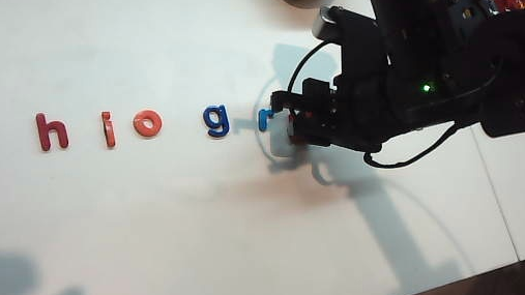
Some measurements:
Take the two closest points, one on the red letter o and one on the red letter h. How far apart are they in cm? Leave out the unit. 5.5
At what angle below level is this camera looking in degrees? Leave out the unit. 60
